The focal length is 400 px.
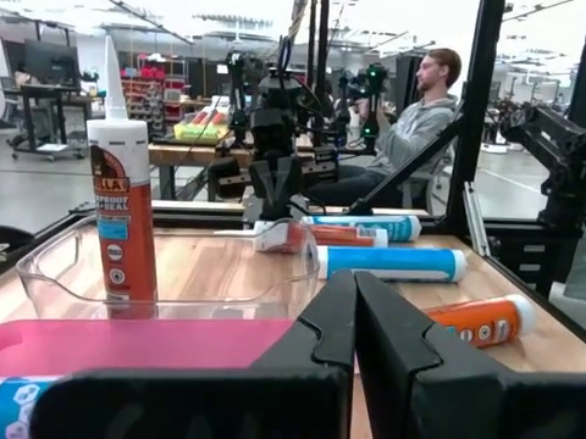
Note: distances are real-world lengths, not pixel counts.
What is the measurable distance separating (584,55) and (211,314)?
257.0 centimetres

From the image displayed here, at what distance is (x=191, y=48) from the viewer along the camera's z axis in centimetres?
508.5

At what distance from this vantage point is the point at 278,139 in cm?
59.0

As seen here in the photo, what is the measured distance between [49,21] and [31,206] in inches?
119.30

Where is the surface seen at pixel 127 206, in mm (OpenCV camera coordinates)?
(-153, -12, 380)

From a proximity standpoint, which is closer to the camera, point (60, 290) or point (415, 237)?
point (60, 290)

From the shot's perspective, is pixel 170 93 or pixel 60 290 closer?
pixel 60 290

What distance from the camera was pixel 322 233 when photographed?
25.68 inches

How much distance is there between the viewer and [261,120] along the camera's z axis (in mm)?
584

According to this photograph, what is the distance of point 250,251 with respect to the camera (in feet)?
2.25

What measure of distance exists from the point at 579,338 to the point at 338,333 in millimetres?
537

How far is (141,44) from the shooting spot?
203.74 inches

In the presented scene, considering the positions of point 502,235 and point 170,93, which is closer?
point 502,235

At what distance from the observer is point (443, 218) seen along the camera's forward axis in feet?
2.64

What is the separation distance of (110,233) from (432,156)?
58.5 cm

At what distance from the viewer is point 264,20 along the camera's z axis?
4.75 meters

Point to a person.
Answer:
(420, 110)

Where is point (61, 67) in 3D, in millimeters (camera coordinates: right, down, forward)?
(-2908, -1918, 5211)
